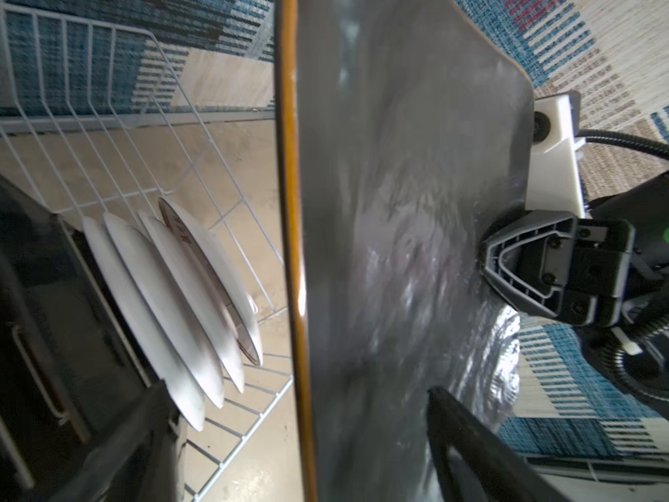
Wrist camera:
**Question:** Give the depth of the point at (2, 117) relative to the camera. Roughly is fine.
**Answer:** 11 inches

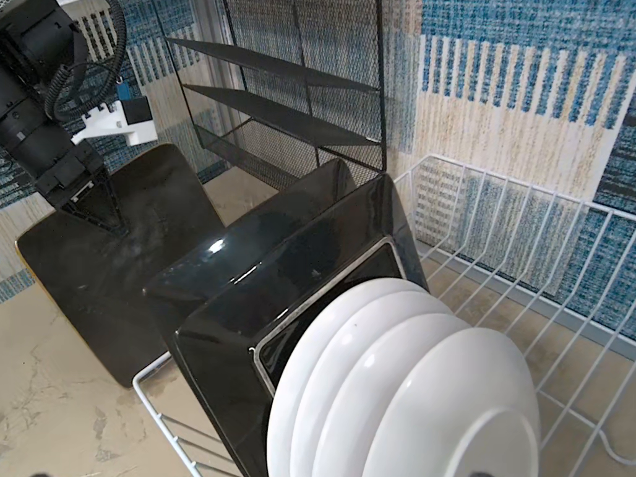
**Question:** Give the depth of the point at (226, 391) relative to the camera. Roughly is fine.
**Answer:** 11 inches

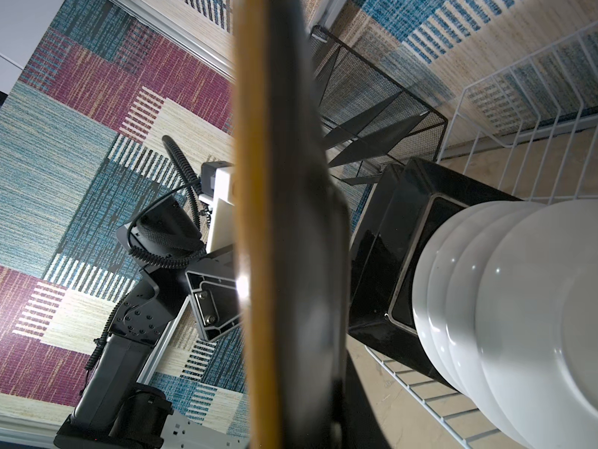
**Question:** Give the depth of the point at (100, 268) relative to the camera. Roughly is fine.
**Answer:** 28 inches

